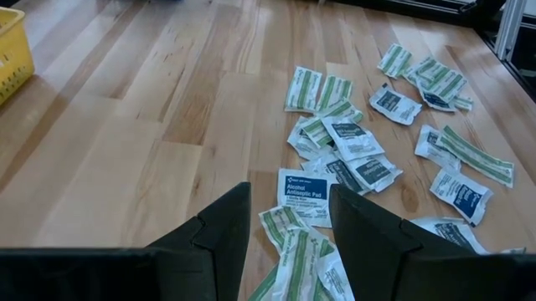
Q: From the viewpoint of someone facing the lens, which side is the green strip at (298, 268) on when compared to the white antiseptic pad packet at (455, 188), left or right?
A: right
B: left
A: A
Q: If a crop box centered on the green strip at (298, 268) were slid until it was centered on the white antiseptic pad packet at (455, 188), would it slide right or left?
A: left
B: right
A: B
